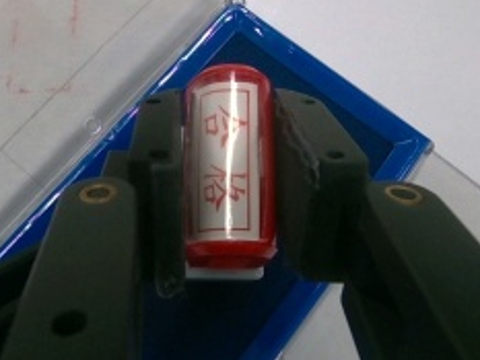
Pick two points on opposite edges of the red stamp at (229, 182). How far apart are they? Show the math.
Real span ≈ 5.0 cm
Opposite edges: (229, 64), (229, 270)
Span in pixels = 270 - 64 = 206 px
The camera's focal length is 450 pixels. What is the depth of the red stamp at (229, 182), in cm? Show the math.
Depth = focal length * real span / span in pixels = 450 * 5.0 / 206 = 10.9 cm
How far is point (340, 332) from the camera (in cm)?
14.4
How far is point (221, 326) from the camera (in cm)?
13.0
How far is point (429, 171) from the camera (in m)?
0.160
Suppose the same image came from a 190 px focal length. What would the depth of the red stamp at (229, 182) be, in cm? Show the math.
Depth = focal length * real span / span in pixels = 190 * 5.0 / 206 = 4.6 cm
